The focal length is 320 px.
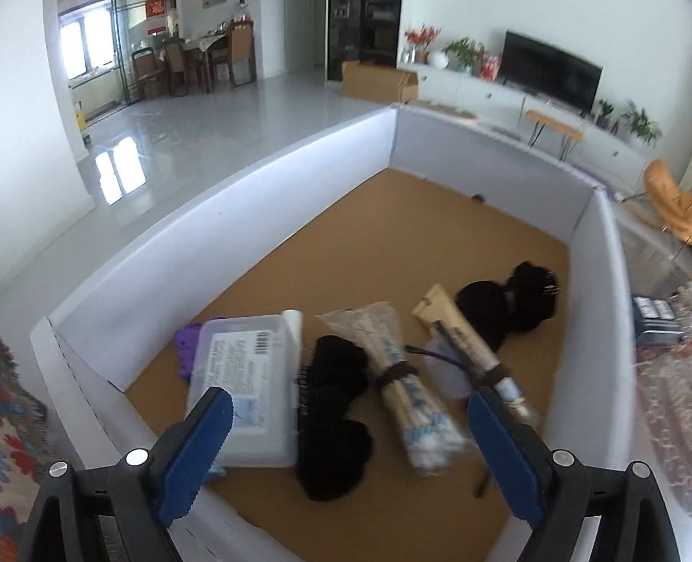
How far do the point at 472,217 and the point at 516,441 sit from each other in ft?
1.112

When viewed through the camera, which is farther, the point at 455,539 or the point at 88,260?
the point at 88,260

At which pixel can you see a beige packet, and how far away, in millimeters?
[453,329], 238 millimeters

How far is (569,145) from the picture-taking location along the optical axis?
1.911 meters

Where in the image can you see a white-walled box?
(232, 235)

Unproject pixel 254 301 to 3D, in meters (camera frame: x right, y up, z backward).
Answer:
(-0.078, -0.017, -0.262)

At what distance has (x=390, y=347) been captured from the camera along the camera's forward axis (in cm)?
22.5

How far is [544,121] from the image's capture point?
1842mm

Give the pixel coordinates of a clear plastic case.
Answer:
[247,384]

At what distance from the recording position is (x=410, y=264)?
0.994 ft

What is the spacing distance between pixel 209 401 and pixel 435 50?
10.455 feet

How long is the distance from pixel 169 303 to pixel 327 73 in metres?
3.455

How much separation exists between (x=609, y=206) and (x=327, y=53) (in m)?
3.455

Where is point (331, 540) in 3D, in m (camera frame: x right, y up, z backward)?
(-0.009, -0.152, -0.141)

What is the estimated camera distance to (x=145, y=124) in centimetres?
246.6

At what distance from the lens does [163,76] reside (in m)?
3.064

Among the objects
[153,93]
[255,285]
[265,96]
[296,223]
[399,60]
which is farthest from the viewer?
[153,93]

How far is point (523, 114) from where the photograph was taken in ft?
6.761

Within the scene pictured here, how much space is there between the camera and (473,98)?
2.258 meters

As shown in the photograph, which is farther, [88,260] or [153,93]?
[153,93]
